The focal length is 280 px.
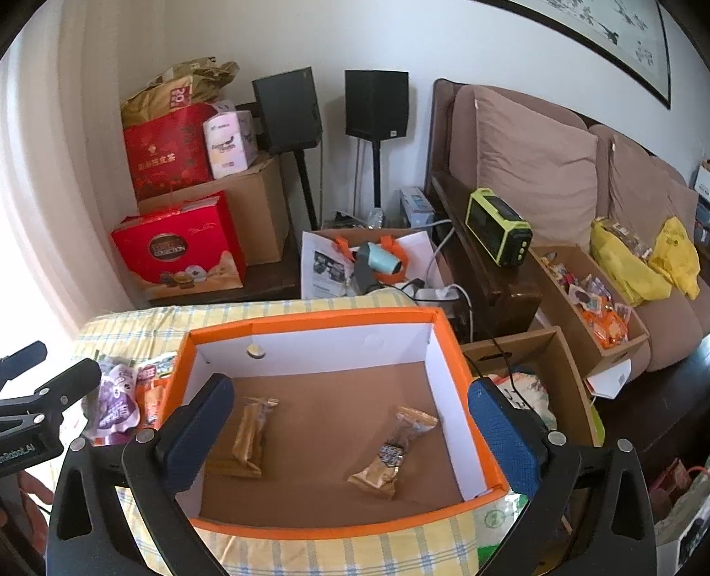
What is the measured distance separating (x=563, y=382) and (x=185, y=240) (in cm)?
80.5

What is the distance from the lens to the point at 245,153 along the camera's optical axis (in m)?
0.600

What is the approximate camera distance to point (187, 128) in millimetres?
496

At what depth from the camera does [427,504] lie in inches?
6.88

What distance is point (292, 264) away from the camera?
749 mm

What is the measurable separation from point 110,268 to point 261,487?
1.903ft

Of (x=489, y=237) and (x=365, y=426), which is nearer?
(x=365, y=426)

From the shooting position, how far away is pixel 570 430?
0.301 m

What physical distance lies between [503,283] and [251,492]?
45.2 cm

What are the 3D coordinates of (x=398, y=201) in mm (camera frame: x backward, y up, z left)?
(-1062, 340, -169)

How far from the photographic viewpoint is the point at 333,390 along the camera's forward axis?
0.270m

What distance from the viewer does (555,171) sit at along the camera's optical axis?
64.1 cm

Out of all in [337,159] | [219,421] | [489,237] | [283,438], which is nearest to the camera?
[219,421]

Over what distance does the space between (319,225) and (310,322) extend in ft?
2.474

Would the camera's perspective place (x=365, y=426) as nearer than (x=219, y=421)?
No

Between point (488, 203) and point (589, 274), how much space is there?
17.08 inches

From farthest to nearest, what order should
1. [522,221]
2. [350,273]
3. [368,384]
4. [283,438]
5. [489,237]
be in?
[350,273]
[489,237]
[522,221]
[368,384]
[283,438]

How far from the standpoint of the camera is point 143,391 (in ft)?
0.789

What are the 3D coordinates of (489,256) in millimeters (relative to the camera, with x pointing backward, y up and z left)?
(-475, 59, -246)

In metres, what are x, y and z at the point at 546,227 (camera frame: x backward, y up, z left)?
(-0.677, 0.181, -0.565)

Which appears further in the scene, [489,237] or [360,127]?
[360,127]

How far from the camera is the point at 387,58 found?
708mm

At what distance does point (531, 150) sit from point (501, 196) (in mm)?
192
